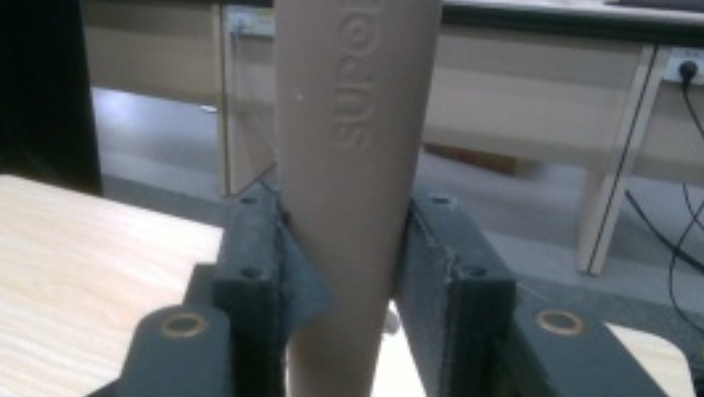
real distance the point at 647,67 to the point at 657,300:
0.6 m
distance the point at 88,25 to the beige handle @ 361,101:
2.1 m
